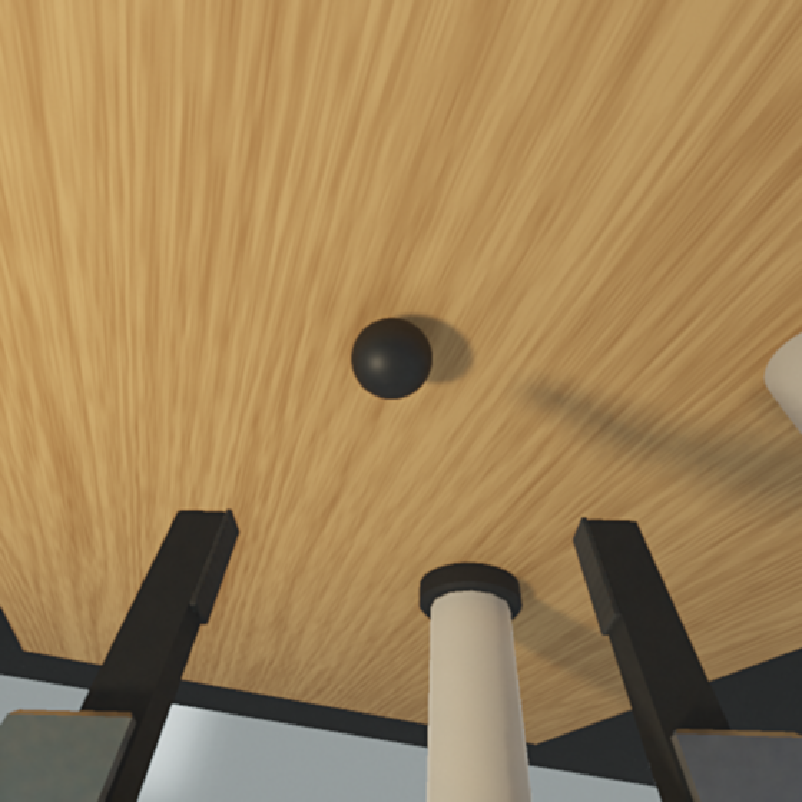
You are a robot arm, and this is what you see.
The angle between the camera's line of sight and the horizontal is 48 deg.
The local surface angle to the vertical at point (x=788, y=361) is 2 deg.
